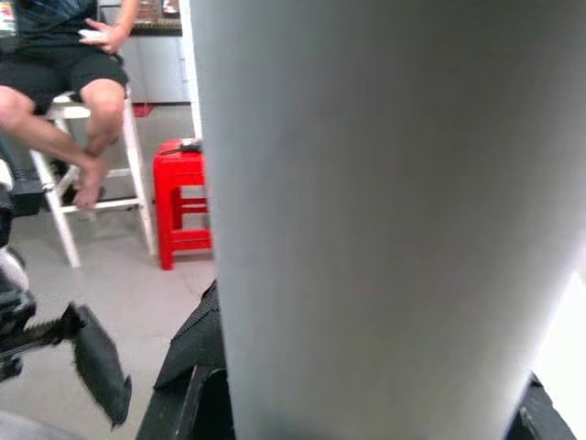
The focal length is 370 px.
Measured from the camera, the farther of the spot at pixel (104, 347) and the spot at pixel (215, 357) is the spot at pixel (104, 347).
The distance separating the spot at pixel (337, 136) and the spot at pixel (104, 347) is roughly 20 centimeters.
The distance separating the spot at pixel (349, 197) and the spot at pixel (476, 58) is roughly 2 centimeters.
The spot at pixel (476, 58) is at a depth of 4 centimeters.
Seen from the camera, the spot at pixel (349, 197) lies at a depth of 4 centimeters.
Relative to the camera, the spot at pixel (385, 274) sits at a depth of 5 centimeters.
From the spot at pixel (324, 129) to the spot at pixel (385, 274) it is 2 centimeters.
